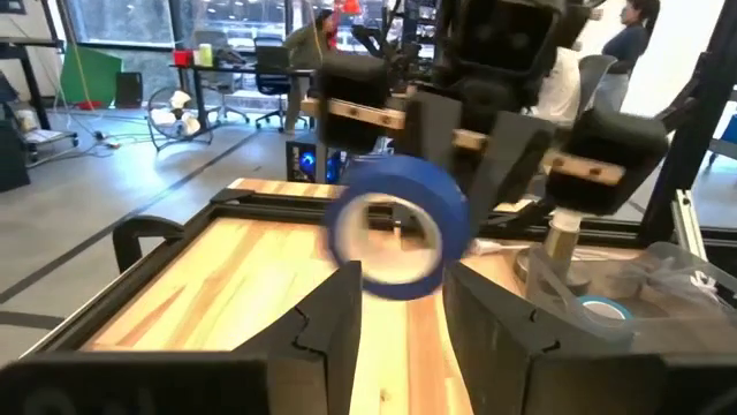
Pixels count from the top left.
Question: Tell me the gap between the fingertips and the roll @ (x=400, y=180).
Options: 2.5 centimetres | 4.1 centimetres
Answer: 4.1 centimetres

